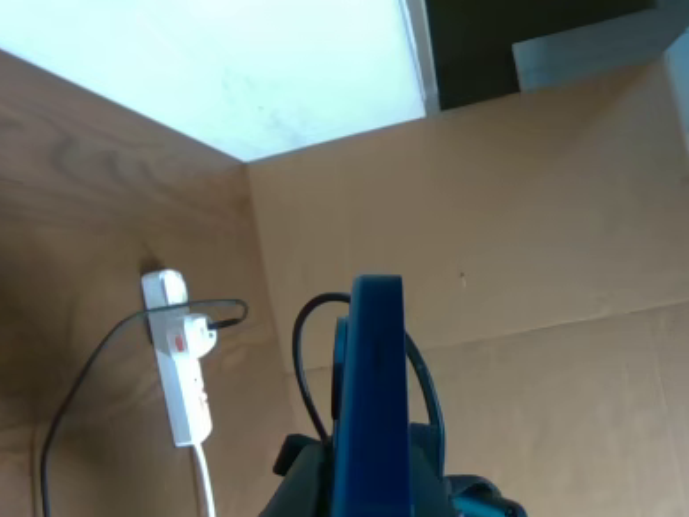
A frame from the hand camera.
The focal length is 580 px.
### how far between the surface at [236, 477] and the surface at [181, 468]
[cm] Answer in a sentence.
That's roughly 15.3 cm.

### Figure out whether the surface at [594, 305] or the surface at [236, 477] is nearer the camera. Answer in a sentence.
It's the surface at [236, 477].

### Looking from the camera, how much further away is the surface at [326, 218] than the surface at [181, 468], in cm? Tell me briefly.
39.9 cm more distance.

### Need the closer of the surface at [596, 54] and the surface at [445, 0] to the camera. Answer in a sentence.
The surface at [445, 0] is closest.

